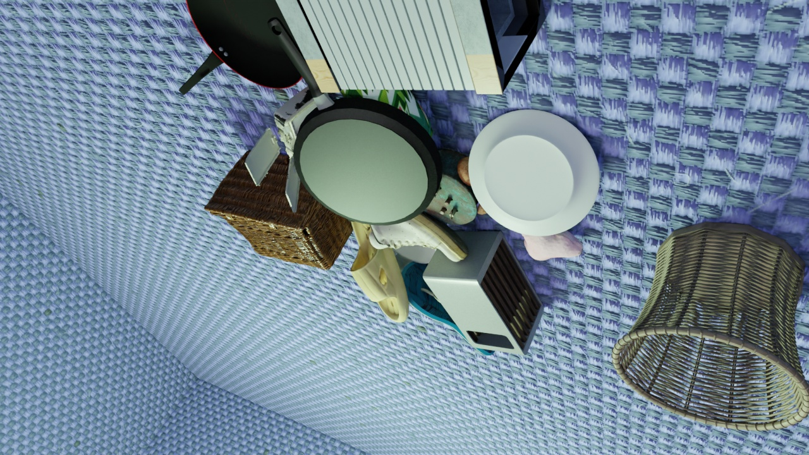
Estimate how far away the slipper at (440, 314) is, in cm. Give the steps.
Edges: (412, 262), (484, 354)
Real span across the line of sight ≈ 24.0 cm
Span in the image = √((484 − 412)² + (354 − 262)²) = 117 px
Focal length ≈ 580 px
Depth = focal length × real span / span in the image = 580 × 24.0 / 117 = 119.0 cm
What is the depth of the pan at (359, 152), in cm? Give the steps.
Edges: (293, 163), (441, 163)
Real span across the line of sight ≈ 21.1 cm
Span in the image = 441 − 293 = 148 px
Depth = focal length × real span / span in the image = 580 × 21.1 / 148 = 82.7 cm
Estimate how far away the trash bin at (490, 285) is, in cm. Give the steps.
Edges: (458, 233), (531, 340)
Real span across the line of sight ≈ 24.3 cm
Span in the image = √((531 − 458)² + (340 − 233)²) = 130 px
Depth = focal length × real span / span in the image = 580 × 24.3 / 130 = 108.4 cm
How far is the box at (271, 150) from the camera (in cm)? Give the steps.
Edges: (326, 94), (289, 206)
Real span across the line of sight ≈ 19.2 cm
Span in the image = √((326 − 289)² + (206 − 94)²) = 118 px
Depth = focal length × real span / span in the image = 580 × 19.2 / 118 = 94.4 cm
